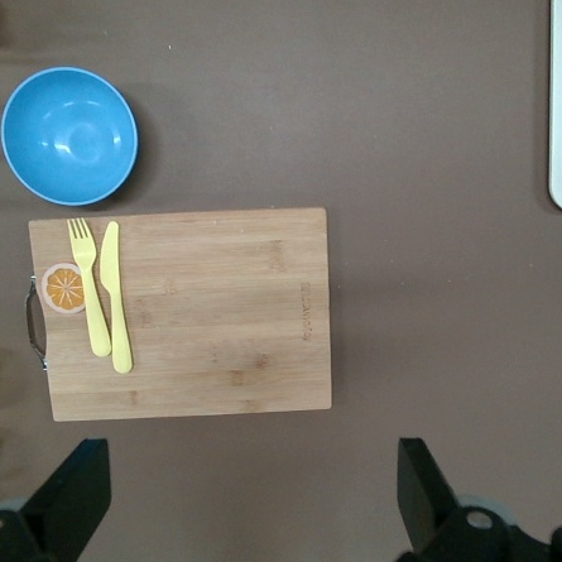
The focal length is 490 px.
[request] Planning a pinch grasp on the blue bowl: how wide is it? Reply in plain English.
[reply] My estimate is 132 millimeters.
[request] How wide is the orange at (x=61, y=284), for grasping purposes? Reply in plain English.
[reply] I'd say 45 millimeters.
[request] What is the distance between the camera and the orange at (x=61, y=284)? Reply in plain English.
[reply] It's about 544 millimeters away.
